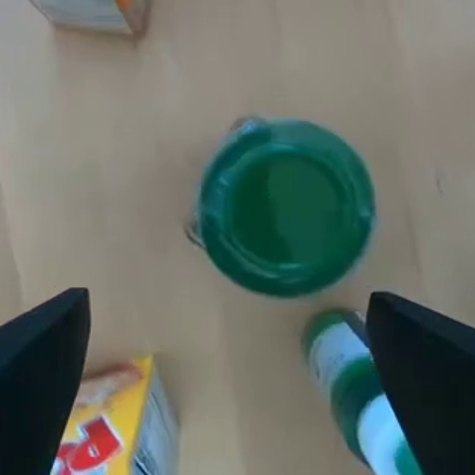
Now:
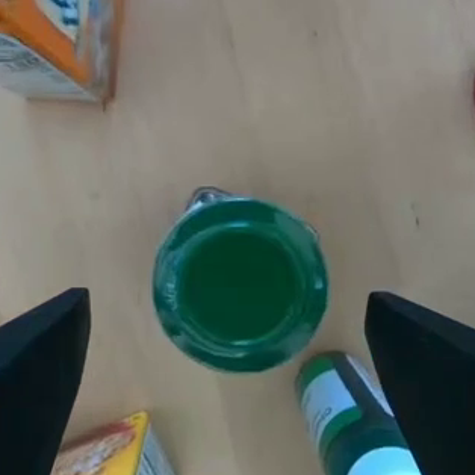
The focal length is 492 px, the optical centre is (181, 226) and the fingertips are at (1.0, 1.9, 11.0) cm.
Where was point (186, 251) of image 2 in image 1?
[237, 171]
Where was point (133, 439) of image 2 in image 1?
[140, 379]
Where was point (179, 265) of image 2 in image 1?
[228, 184]
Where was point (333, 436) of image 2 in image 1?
[348, 383]
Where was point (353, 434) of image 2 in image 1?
[366, 381]
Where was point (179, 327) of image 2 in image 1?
[223, 247]
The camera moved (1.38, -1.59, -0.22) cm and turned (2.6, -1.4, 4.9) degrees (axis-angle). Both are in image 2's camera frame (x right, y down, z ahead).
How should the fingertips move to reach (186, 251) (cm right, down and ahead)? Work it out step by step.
Same point in image 1: (237, 171)
Lens distortion: small
With the camera's turn undone = (237, 171) rotated by (-2.6, 1.4, -4.9) degrees = (245, 188)
Parallax in y = 188 − 251 = -63 px
Pixels from centre = 188 − 226 = -38 px
Depth = (focal length × move down − pixels from centre × move ahead) ÷ parallax = (492 × (-1.59) − (-38) × (-0.22)) ÷ (-63) = (-782.28 − 8.36) ÷ (-63) = -790.64 ÷ (-63) = 12.5 cm
Right of the camera = (x − centre x) × depth ÷ focal length = (186 − 181) × 12.5 ÷ 492 = 0.1 cm
Down from the camera = (y − centre y) × depth ÷ focal length = (251 − 226) × 12.5 ÷ 492 = 0.6 cm
Offset = (right, down, depth) − fingertips = (0.1, 0.6, 12.5) − (1.0, 1.9, 11.0) = (-0.9, -1.3, 1.5) cm
Between the fingers? no
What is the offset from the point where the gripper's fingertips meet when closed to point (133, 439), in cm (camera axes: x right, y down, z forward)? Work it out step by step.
Same point in image 1: (140, 379)
Lens distortion: small
With the camera's turn undone = (140, 379) rotated by (-2.6, 1.4, -4.9) degrees = (166, 406)
Parallax in x = 166 − 133 = 33 px
Pixels from centre = 166 − 181 = -15 px
Depth = (focal length × move right − pixels from centre × move ahead) ÷ parallax = (492 × 1.38 − (-15) × (-0.22)) ÷ 33 = (678.96 − 3.3) ÷ 33 = 675.66 ÷ 33 = 20.5 cm
Right of the camera = (x − centre x) × depth ÷ focal length = (133 − 181) × 20.5 ÷ 492 = -2.0 cm
Down from the camera = (y − centre y) × depth ÷ focal length = (439 − 226) × 20.5 ÷ 492 = 8.9 cm
Offset = (right, down, depth) − fingertips = (-2.0, 8.9, 20.5) − (1.0, 1.9, 11.0) = (-3.0, 7.0, 9.5) cm
Between the fingers? no
